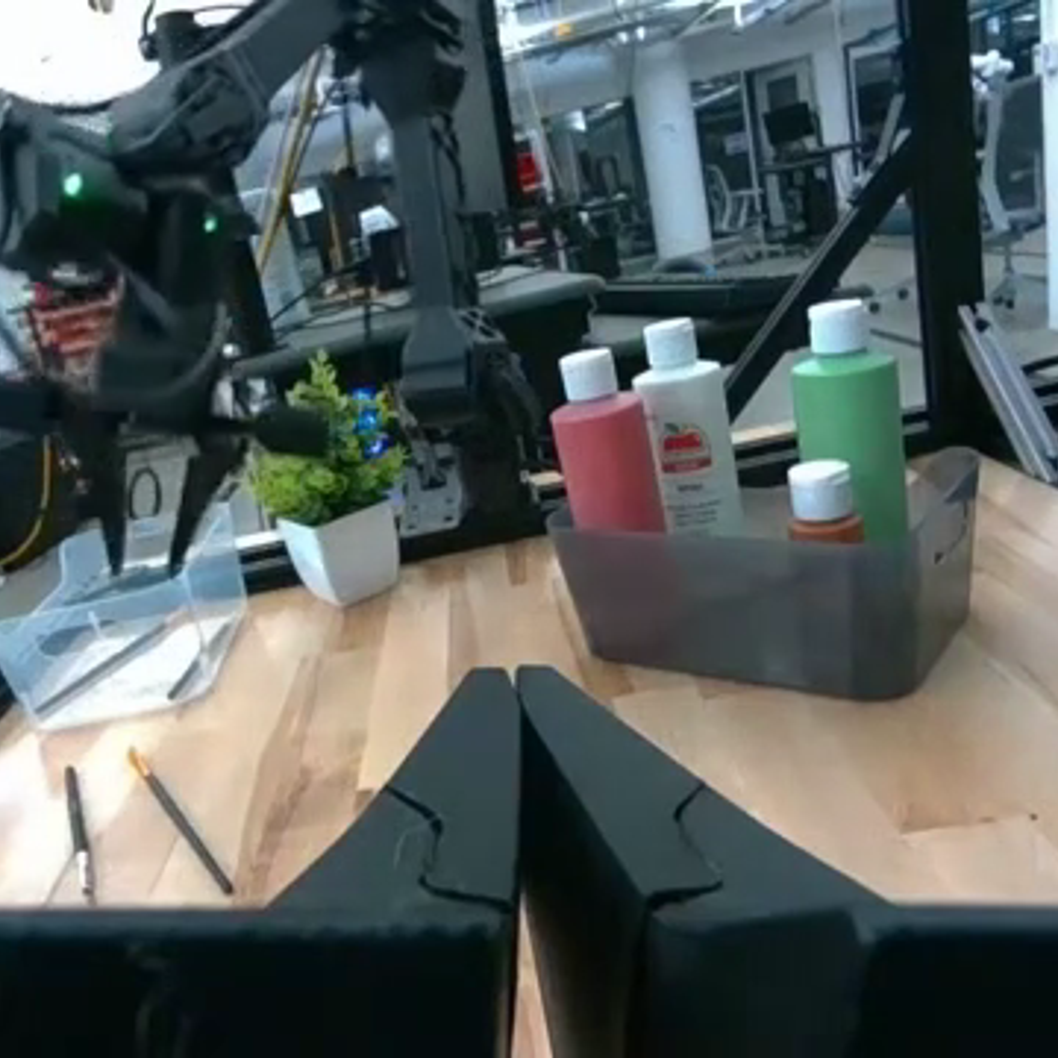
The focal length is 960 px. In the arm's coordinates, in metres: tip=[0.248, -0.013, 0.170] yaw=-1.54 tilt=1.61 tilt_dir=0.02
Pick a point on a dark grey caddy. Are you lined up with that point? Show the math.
Dark grey caddy: pixel (768, 601)
Going straight down, the gripper lands: below the image
Offset right in the image ≈ 0.121 m
Offset up in the image ≈ 0.321 m
Image right, in the arm's axes = (cos(yaw), sin(yaw)) = (cos(-1.54), sin(-1.54)) = (0.031, -1.000)
Image up, in the arm's axes = (-sin(yaw), cos(yaw)) = (1.000, 0.031)
Move = offset right · image right + offset up · image up = 0.121 · (0.031, -1.000) + 0.321 · (1.000, 0.031) = (0.325, -0.111) m
Goal = tip + move = (0.248, -0.013) + (0.325, -0.111) = (0.573, -0.124) m
Length of the move = √(0.325² + (-0.111)²) = 0.343 m
Lined up (within 0.02 m)? 0.343 ≥ 0.02, so no
